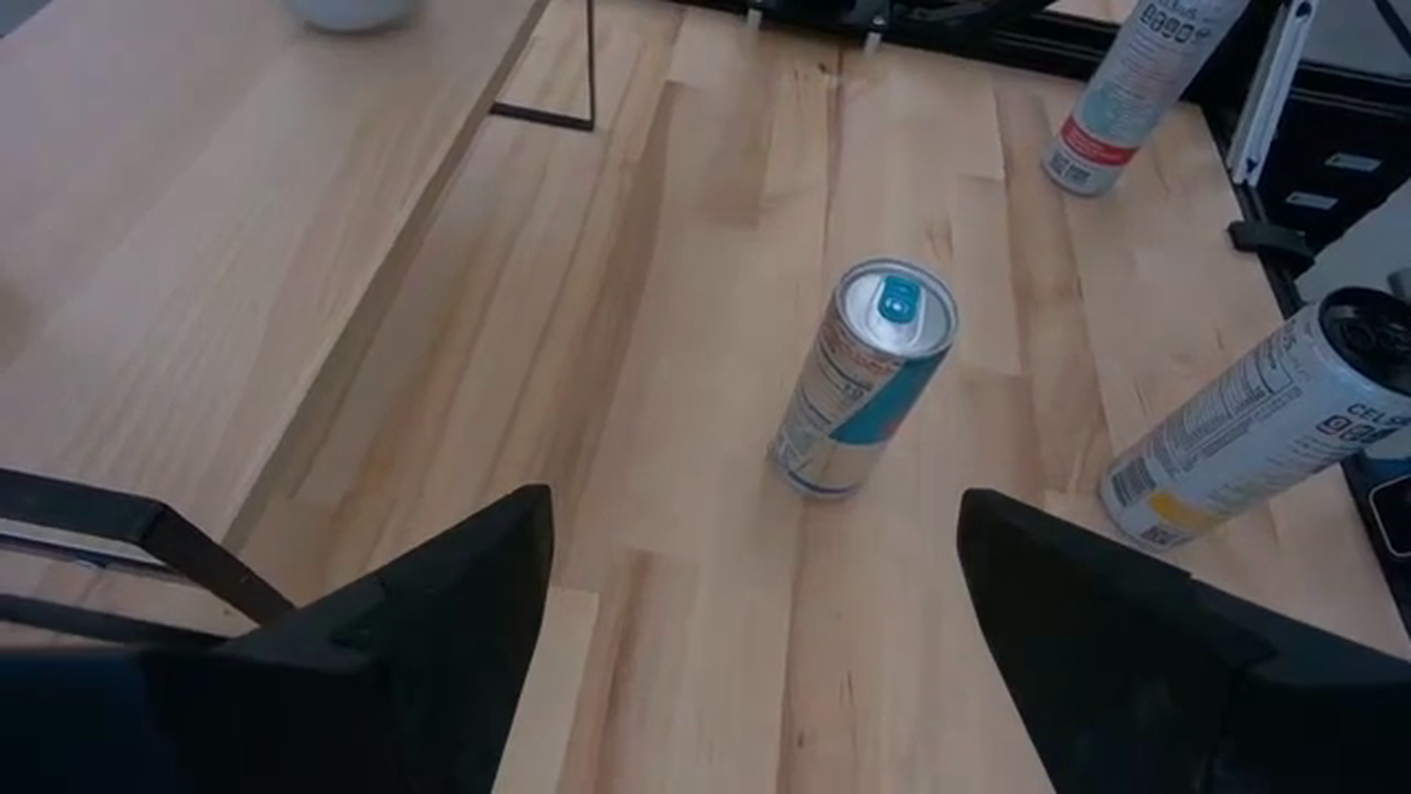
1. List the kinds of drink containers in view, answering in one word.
Cans
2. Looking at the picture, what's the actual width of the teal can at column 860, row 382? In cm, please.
Close to 5.0 cm.
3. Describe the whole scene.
Three tall drink cans stand on a light wooden surface, one near the middle and two on the right. A raised wooden shelf is on the left, and two dark gripper fingers reach in from the bottom. Some black equipment can be seen along the back and right edges.
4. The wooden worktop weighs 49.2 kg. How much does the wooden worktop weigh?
The wooden worktop weighs 49.2 kg.
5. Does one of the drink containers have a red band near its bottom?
Yes, the one at the top right has a red band near its bottom.
